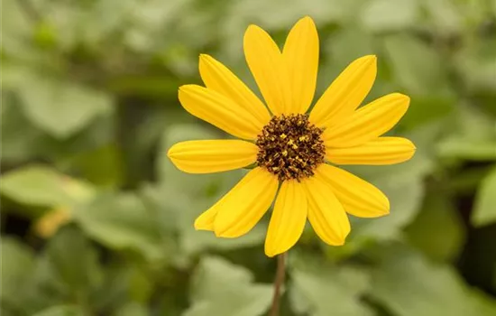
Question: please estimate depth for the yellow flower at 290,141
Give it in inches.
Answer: 13.3 inches.

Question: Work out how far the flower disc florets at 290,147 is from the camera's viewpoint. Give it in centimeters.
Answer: 33.9 centimeters.

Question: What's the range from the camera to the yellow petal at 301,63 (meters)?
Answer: 0.324 meters.

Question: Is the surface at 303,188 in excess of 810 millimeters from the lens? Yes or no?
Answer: No.

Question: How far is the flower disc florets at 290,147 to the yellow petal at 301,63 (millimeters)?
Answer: 27 millimeters.

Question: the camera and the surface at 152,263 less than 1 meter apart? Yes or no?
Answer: Yes.

